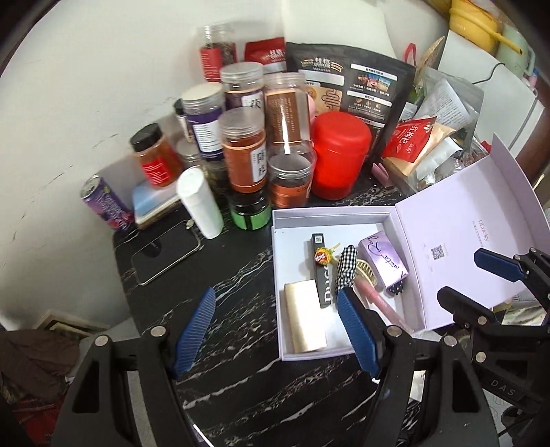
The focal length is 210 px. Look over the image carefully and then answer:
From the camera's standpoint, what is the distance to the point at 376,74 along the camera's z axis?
0.259 meters

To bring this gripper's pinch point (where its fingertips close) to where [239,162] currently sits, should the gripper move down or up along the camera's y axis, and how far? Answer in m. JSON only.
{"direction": "up", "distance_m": 0.126}

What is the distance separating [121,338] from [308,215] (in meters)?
0.715

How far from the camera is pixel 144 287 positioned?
1.068 ft

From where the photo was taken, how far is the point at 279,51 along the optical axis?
0.291 meters

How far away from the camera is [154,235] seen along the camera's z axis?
1.220 ft

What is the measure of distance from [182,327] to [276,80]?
0.288 metres

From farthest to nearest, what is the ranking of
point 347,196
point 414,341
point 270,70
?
point 347,196 > point 270,70 > point 414,341

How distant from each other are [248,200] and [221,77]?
0.618 ft

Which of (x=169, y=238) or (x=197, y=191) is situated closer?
(x=197, y=191)

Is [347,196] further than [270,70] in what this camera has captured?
Yes

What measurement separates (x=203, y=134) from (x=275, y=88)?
118mm

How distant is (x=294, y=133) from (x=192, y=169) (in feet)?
0.504

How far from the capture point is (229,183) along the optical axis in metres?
0.328

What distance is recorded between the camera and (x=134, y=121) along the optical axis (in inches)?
10.46

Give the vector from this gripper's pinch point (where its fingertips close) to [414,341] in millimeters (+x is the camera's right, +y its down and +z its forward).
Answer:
(57, 9, -68)

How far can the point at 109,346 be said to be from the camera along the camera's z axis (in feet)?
0.193

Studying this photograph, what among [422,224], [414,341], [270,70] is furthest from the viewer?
[270,70]

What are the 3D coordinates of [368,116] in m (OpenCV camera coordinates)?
(0.177, -0.218, 0.324)

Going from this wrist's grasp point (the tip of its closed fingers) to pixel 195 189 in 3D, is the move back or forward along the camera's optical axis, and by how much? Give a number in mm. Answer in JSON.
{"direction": "forward", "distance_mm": 132}

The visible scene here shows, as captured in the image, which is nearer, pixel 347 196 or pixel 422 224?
pixel 422 224

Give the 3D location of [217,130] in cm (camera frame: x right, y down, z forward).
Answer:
(-7.6, -13.8, 25.5)

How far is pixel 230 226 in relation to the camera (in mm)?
383

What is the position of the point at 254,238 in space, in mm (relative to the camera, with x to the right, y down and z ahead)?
(-35, 11, 371)

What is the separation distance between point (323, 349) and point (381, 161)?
15.44 inches

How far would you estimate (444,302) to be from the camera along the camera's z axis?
113 mm

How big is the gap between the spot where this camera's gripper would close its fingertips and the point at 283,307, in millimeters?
175
